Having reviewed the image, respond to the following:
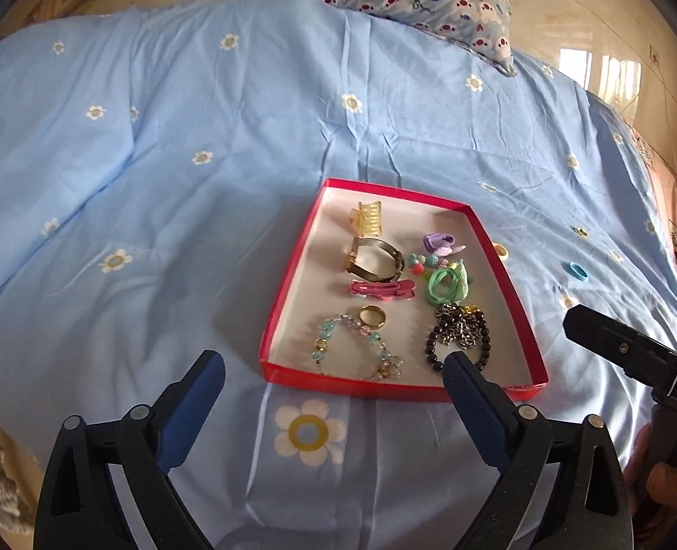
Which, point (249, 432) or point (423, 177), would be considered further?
point (423, 177)

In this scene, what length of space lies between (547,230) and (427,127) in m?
0.331

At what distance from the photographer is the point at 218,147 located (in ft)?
1.668

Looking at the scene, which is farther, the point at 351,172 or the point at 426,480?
the point at 351,172

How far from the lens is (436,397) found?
0.163m

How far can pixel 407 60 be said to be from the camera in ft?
1.581

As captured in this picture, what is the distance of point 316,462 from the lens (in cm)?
14.3

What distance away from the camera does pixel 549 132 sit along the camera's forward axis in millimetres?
495

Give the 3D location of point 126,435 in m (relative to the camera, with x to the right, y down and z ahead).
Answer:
(-0.058, 0.044, 0.050)

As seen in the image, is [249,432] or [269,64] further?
[269,64]

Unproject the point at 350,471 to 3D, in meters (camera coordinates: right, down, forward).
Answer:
(0.008, 0.118, 0.138)

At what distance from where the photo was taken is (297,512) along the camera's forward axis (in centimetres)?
11.8

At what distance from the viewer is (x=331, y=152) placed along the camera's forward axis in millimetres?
507

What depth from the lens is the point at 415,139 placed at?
0.527m

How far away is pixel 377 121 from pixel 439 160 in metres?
0.150

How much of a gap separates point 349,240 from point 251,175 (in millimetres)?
266

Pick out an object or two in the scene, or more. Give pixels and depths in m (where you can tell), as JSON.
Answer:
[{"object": "red tray", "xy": [286, 295]}, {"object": "gold ring", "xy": [372, 316]}, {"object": "pink clip", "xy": [383, 290], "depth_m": 0.242}, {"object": "watch", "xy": [373, 260], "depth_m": 0.286}, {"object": "pastel bead bracelet", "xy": [354, 347]}]

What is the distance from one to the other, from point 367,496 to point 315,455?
0.042 metres
